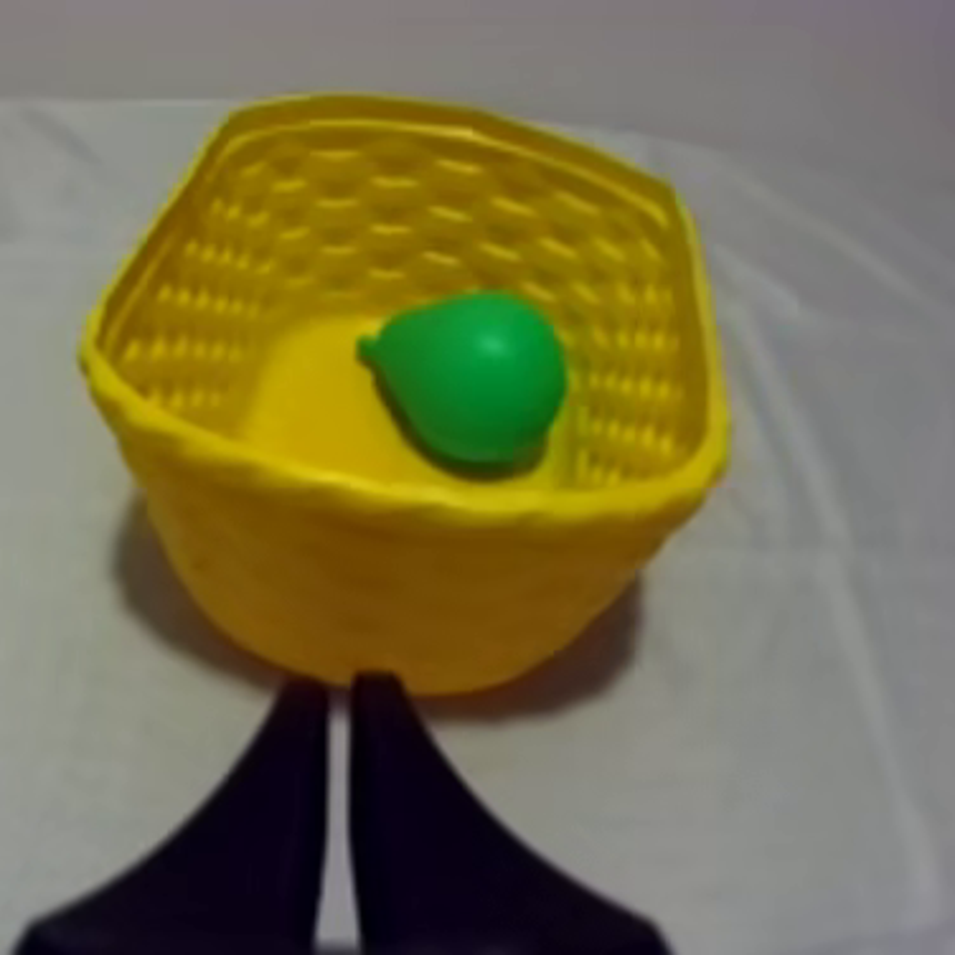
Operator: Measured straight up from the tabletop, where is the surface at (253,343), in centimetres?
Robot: 1.7 centimetres
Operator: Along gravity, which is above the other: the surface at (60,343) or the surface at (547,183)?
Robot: The surface at (547,183)
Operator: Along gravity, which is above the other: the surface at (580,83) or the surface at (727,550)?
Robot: The surface at (580,83)
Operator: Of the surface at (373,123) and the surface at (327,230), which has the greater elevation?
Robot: The surface at (373,123)
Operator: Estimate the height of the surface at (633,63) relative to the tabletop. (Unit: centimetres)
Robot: 5.1 centimetres
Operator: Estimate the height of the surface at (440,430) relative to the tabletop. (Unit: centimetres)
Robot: 1.8 centimetres
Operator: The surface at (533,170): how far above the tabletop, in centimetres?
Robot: 8.7 centimetres
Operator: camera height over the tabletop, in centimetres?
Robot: 26.7 centimetres
